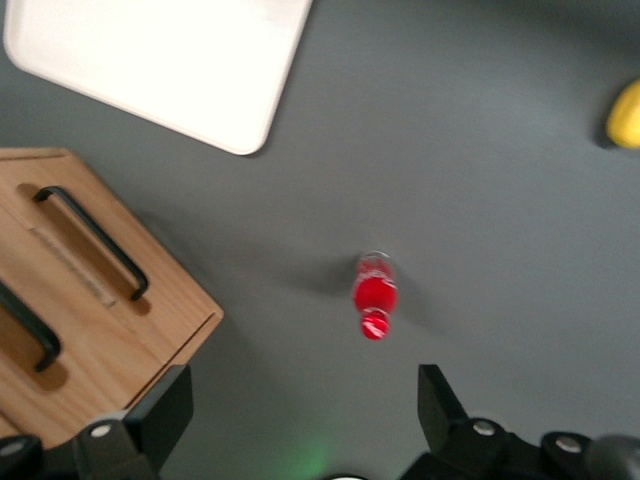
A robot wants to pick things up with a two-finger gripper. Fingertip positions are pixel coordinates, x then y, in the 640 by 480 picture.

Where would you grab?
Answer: [[351, 316], [396, 315]]

